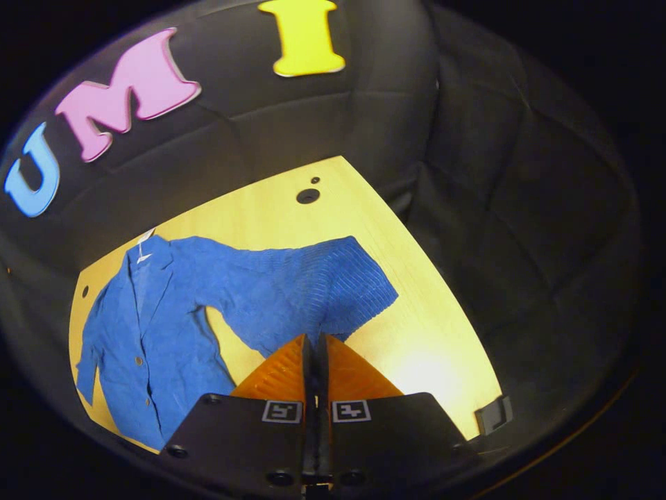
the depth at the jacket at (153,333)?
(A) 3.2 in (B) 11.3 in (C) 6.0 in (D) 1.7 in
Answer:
(B) 11.3 in
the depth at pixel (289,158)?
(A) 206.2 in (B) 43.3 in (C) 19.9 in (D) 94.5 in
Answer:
(C) 19.9 in
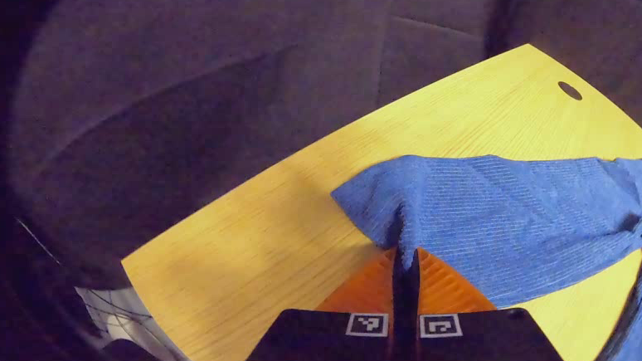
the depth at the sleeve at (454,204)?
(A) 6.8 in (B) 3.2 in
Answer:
(A) 6.8 in
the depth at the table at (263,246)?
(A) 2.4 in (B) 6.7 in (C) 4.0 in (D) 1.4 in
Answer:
(B) 6.7 in
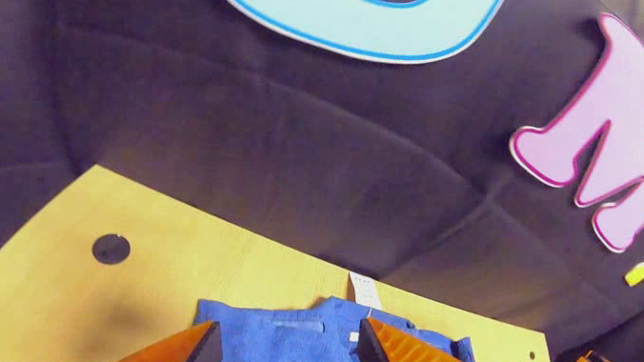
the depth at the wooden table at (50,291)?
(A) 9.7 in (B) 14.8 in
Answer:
(A) 9.7 in
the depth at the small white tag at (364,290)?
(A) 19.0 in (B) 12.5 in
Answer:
(A) 19.0 in
